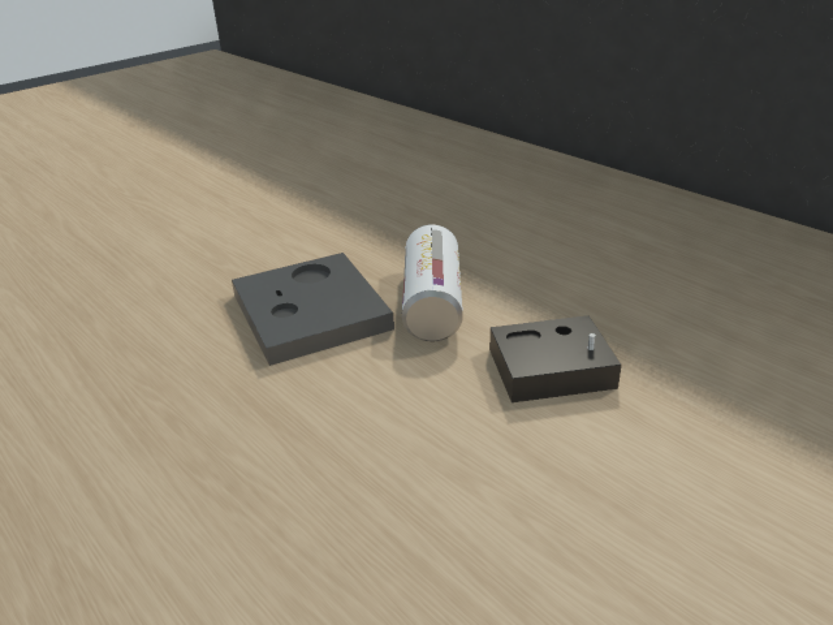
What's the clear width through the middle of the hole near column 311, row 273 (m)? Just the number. 0.038
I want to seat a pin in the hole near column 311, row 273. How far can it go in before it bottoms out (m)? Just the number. 0.007
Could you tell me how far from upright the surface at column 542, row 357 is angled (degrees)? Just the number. 90
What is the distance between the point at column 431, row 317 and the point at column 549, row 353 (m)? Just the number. 0.107
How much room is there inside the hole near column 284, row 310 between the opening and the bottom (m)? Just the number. 0.006
